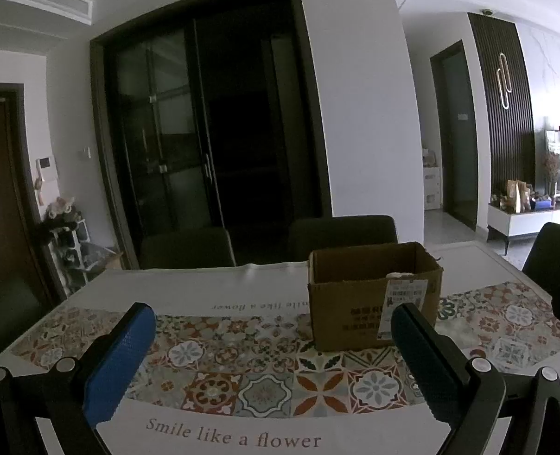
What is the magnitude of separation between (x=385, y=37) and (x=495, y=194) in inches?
74.58

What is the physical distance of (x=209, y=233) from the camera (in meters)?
1.001

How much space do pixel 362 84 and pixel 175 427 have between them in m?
1.716

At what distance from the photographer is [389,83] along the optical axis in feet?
4.701

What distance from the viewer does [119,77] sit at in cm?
166.0

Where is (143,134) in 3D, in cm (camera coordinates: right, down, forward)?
(-97.5, -66.6, 179.2)

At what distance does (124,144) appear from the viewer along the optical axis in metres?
1.810

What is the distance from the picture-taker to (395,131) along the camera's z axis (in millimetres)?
1517

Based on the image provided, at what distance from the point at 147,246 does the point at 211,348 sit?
0.620 metres

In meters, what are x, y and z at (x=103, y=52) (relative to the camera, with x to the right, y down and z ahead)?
(-1.346, -1.343, 1.563)

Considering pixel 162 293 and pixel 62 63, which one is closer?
pixel 162 293

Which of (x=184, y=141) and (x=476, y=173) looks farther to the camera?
(x=476, y=173)

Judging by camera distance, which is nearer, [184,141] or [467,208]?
[184,141]

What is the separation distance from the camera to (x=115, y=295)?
812 millimetres

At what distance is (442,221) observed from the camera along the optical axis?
318.0 cm

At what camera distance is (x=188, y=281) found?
87.0 cm

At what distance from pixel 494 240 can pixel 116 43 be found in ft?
12.406
